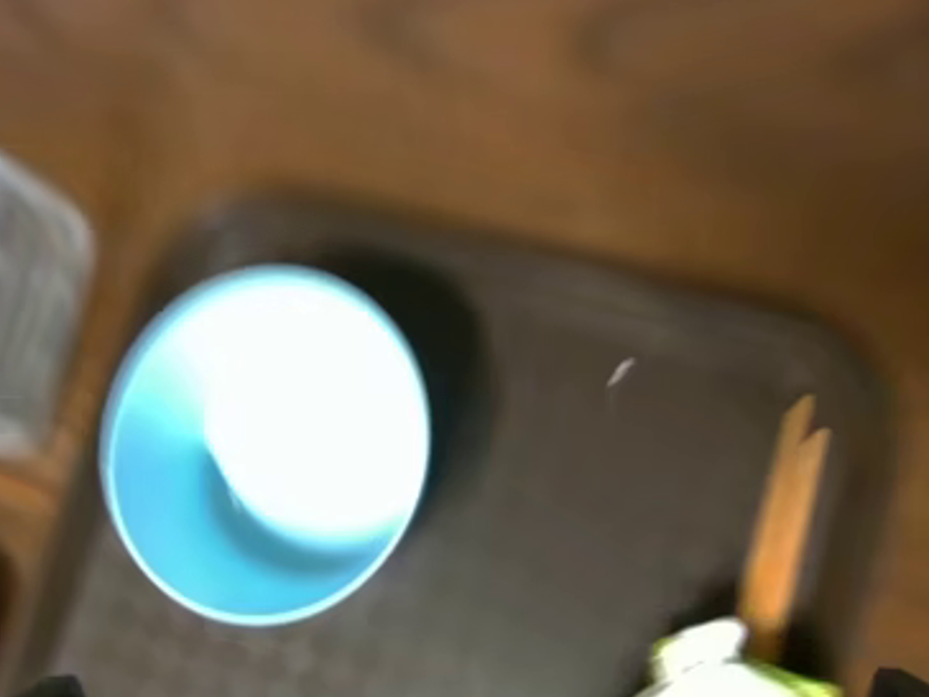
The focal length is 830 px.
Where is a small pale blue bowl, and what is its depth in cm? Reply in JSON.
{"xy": [266, 442], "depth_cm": 33.1}
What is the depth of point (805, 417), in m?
0.292
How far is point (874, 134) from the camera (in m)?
0.307
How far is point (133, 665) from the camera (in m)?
0.332
